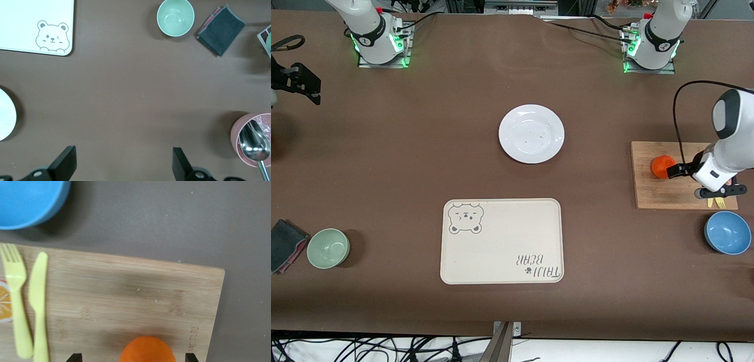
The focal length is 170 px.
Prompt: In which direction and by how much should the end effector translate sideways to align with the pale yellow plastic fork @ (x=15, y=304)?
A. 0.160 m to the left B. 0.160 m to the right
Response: A.

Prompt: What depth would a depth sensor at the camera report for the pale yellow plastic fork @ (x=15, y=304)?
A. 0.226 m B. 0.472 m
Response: A.

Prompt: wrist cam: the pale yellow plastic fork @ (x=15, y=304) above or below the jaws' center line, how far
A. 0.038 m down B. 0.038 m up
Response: B.

